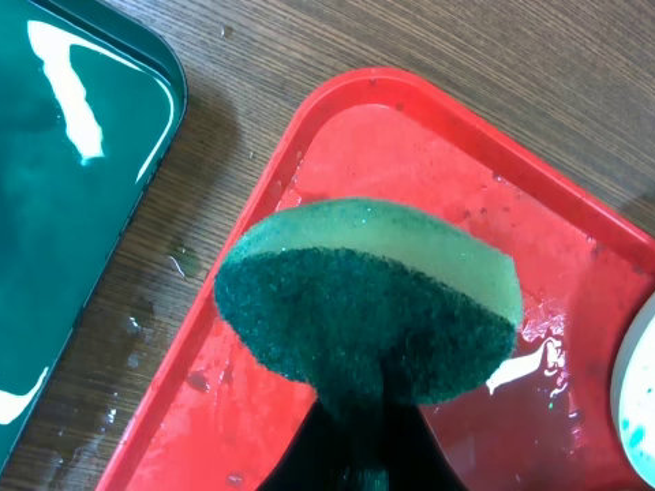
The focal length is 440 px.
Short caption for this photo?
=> A gripper holds a green sponge over a wet red tray on a wooden surface.
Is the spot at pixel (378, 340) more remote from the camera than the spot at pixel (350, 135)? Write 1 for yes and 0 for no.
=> 0
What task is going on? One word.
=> Cleaning
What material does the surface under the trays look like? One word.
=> Wood
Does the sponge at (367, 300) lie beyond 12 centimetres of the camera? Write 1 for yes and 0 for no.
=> 0
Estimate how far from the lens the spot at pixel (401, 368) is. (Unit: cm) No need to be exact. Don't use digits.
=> eight centimetres
